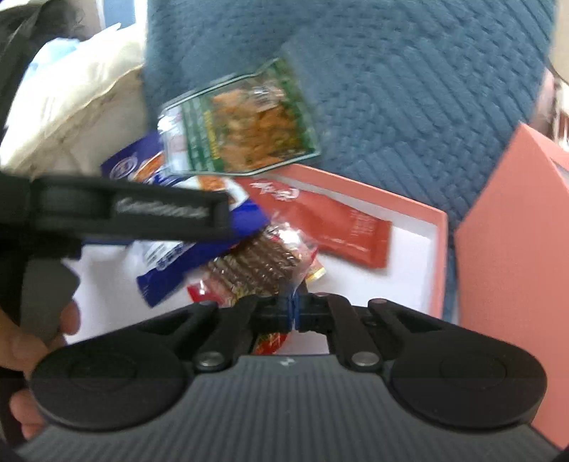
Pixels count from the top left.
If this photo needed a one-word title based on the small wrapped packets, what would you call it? Snacks
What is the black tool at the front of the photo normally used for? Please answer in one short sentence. It is used for gripping and picking things up.
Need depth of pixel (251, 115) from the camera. roughly 0.227m
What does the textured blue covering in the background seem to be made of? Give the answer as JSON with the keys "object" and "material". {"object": "textured blue covering", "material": "fabric"}
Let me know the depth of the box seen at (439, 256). roughly 0.195m
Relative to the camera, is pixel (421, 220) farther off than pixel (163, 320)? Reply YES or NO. YES
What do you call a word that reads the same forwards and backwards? A palindrome
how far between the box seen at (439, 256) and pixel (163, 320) roughly 0.206m
